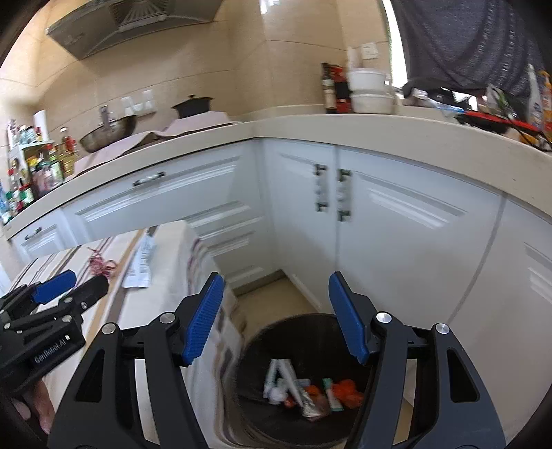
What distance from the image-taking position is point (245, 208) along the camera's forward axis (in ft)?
2.718

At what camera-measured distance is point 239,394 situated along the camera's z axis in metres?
0.264

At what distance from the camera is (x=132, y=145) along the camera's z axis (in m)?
0.573

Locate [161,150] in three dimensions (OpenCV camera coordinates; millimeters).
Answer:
(-368, -231, 583)

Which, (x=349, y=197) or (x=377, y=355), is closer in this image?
(x=377, y=355)

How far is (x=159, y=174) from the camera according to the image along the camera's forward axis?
0.605 meters

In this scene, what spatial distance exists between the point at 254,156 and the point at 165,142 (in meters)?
0.328

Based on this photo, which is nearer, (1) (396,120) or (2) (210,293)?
(2) (210,293)

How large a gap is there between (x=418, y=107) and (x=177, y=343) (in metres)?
0.937

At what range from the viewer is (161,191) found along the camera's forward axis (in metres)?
0.649

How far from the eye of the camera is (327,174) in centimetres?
47.3

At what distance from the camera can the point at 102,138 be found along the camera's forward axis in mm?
600

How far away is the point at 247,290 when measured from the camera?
1.002 m

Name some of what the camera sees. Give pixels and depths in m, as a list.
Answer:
- cloth-covered table (161, 304): 0.232 m
- wrapper (141, 262): 0.280 m
- black trash bin (303, 331): 0.393 m
- beige counter (344, 127): 0.343 m

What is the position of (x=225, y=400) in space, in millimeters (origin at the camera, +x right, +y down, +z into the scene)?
(-99, 344, 297)

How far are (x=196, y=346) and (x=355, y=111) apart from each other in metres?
0.941

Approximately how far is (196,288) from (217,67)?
1233 millimetres

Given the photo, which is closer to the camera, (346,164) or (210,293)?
(210,293)
